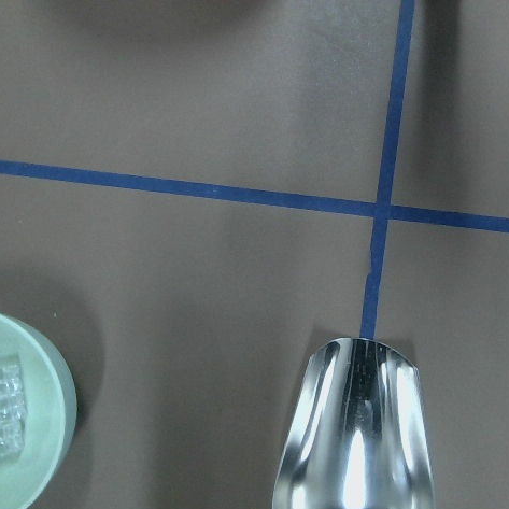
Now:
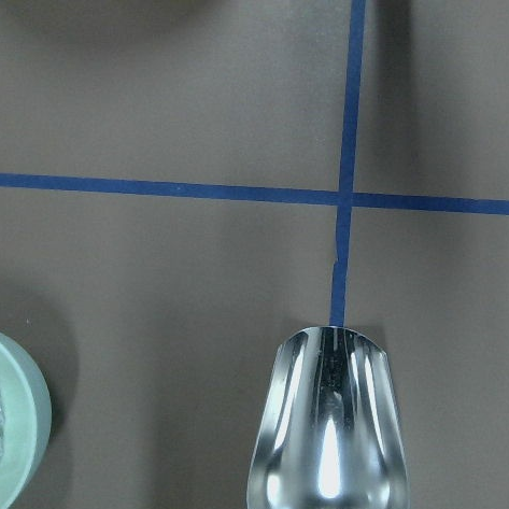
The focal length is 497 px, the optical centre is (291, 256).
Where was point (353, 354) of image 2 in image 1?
[383, 367]
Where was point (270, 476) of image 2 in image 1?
[296, 486]
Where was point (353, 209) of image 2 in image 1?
[390, 221]
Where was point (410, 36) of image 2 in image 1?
[456, 50]
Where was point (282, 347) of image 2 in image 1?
[314, 356]
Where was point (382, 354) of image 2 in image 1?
[413, 369]
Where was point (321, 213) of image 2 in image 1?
[356, 224]
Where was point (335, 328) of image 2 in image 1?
[366, 341]
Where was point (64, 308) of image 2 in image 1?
[92, 304]
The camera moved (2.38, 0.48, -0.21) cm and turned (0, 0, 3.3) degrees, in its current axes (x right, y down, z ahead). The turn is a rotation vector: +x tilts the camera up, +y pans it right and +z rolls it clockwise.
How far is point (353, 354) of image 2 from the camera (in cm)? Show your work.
Same point in image 1: (383, 367)
Lens distortion: small
Corrected for the turn = (383, 367) rotated by (0, 0, -3.3) degrees = (389, 362)
Parallax in x = 389 − 353 = 36 px
Pixels from centre = 389 − 291 = 98 px
Depth = (focal length × move right − pixels from centre × move ahead) ÷ parallax = (497 × 2.38 − 98 × (-0.21)) ÷ 36 = (1182.86 − (-20.58)) ÷ 36 = 1203.44 ÷ 36 = 33.4 cm
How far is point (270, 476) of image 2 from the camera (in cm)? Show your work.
Same point in image 1: (296, 486)
Lens distortion: small
Corrected for the turn = (296, 486) rotated by (0, 0, -3.3) degrees = (309, 485)
Parallax in x = 309 − 270 = 39 px
Pixels from centre = 309 − 291 = 18 px
Depth = (focal length × move right − pixels from centre × move ahead) ÷ parallax = (497 × 2.38 − 18 × (-0.21)) ÷ 39 = (1182.86 − (-3.78)) ÷ 39 = 1186.64 ÷ 39 = 30.4 cm
